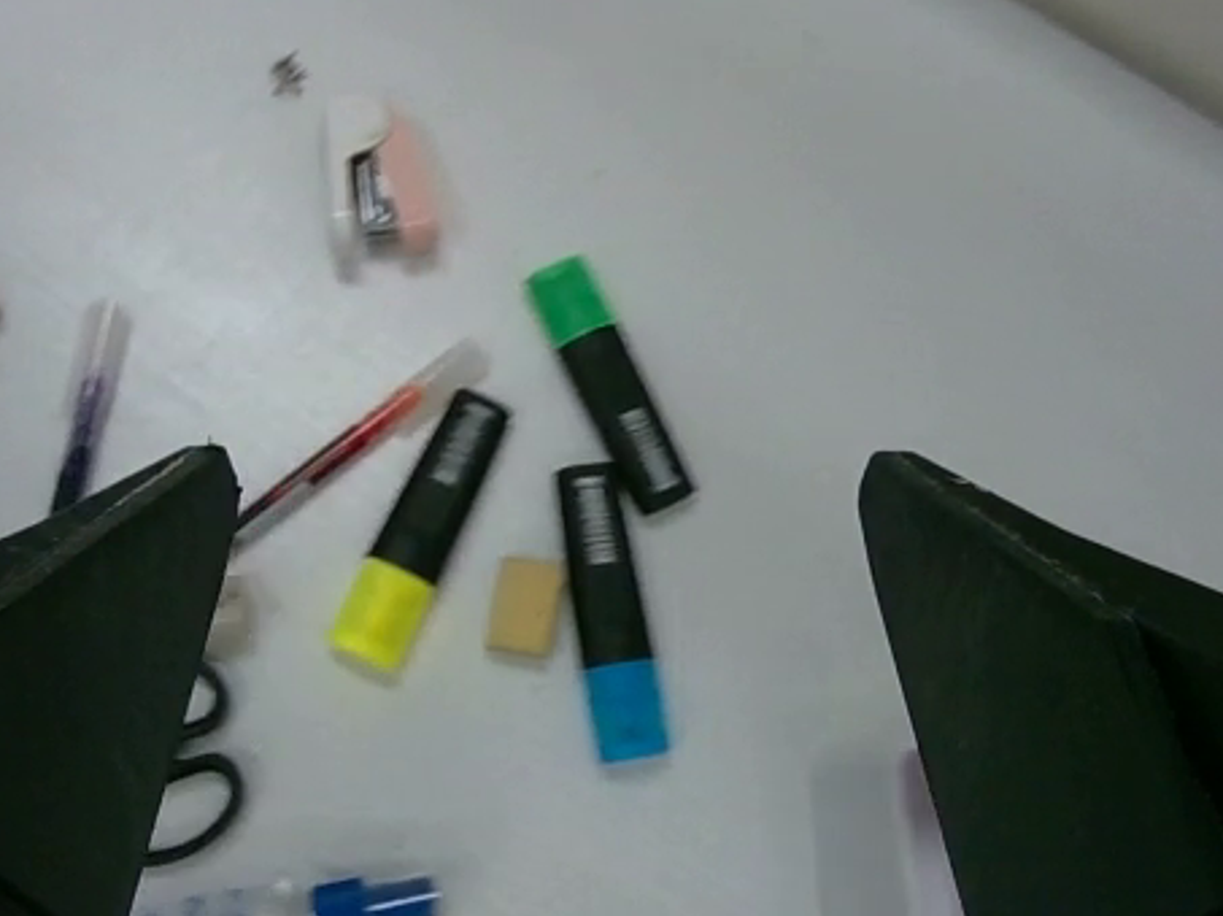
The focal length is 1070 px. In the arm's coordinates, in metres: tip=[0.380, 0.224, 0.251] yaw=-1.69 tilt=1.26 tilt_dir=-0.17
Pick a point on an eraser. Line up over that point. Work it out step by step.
Eraser: at (530, 584)
Going straight down, the gripper lands at: (444, 651)
Offset right in the image ≈ 0.030 m
Offset up in the image ≈ 0.023 m
Image right, in the arm's axes = (cos(yaw), sin(yaw)) = (cos(-1.69), sin(-1.69)) = (-0.119, -0.993)
Image up, in the arm's axes = (-sin(yaw), cos(yaw)) = (0.993, -0.119)
Move = offset right × image right + offset up × image up = 0.030 × (-0.119, -0.993) + 0.023 × (0.993, -0.119) = (0.019, -0.033) m
New position = tip + move = (0.380, 0.224) + (0.019, -0.033) = (0.399, 0.191) m
Length of the move = √(0.019² + (-0.033)²) = 0.038 m
Already lined up (within 0.02 m)? 0.038 ≥ 0.02, so no
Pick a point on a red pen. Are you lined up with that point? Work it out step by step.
Red pen: at (457, 368)
Going straight down, the gripper lands at: (444, 651)
Offset right in the image ≈ 0.001 m
Offset up in the image ≈ 0.107 m
Image right, in the arm's axes = (cos(yaw), sin(yaw)) = (cos(-1.69), sin(-1.69)) = (-0.119, -0.993)
Image up, in the arm's axes = (-sin(yaw), cos(yaw)) = (0.993, -0.119)
Move = offset right × image right + offset up × image up = 0.001 × (-0.119, -0.993) + 0.107 × (0.993, -0.119) = (0.106, -0.014) m
New position = tip + move = (0.380, 0.224) + (0.106, -0.014) = (0.486, 0.210) m
Length of the move = √(0.106² + (-0.014)²) = 0.107 m
Lined up (within 0.02 m)? 0.107 ≥ 0.02, so no
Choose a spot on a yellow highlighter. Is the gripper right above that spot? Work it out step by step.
Yellow highlighter: at (379, 622)
Going straight down, the gripper lands at: (444, 651)
Offset right in the image ≈ -0.023 m
Offset up in the image ≈ 0.008 m
Image right, in the arm's axes = (cos(yaw), sin(yaw)) = (cos(-1.69), sin(-1.69)) = (-0.119, -0.993)
Image up, in the arm's axes = (-sin(yaw), cos(yaw)) = (0.993, -0.119)
Move = offset right × image right + offset up × image up = -0.023 × (-0.119, -0.993) + 0.008 × (0.993, -0.119) = (0.011, 0.022) m
New position = tip + move = (0.380, 0.224) + (0.011, 0.022) = (0.391, 0.246) m
Length of the move = √(0.011² + 0.022²) = 0.025 m
Lined up (within 0.02 m)? 0.025 ≥ 0.02, so no
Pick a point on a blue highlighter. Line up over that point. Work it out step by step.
Blue highlighter: at (624, 703)
Going straight down, the gripper lands at: (444, 651)
Offset right in the image ≈ 0.062 m
Offset up in the image ≈ -0.018 m
Image right, in the arm's axes = (cos(yaw), sin(yaw)) = (cos(-1.69), sin(-1.69)) = (-0.119, -0.993)
Image up, in the arm's axes = (-sin(yaw), cos(yaw)) = (0.993, -0.119)
Move = offset right × image right + offset up × image up = 0.062 × (-0.119, -0.993) + (-0.018) × (0.993, -0.119) = (-0.025, -0.059) m
New position = tip + move = (0.380, 0.224) + (-0.025, -0.059) = (0.355, 0.165) m
Length of the move = √((-0.025)² + (-0.059)²) = 0.064 m
Already lined up (within 0.02 m)? 0.064 ≥ 0.02, so no
